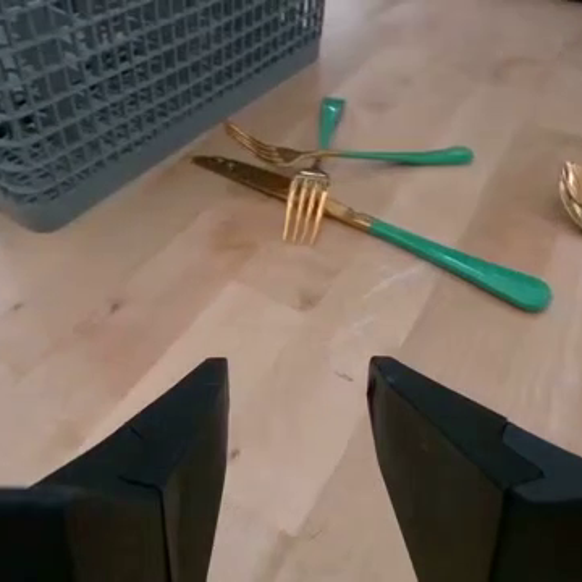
Q: sideways + vertical offset from gripper axis to the basket near x=73, y=86
[a] right by 101 mm and up by 66 mm [b] left by 101 mm and down by 66 mm [c] right by 101 mm and down by 66 mm [d] left by 101 mm and up by 66 mm
A: d
Q: L/R offset to the teal handle near x=522, y=290 from the tips?
[a] right by 126 mm [b] left by 126 mm
A: a
Q: Measure the gap from the fingertips to the fork near x=282, y=156.
[a] 247 mm [b] 126 mm
A: a
Q: gripper pushed 250 mm where it points... still short of the basket near x=73, y=86?
[a] Yes [b] No
A: b
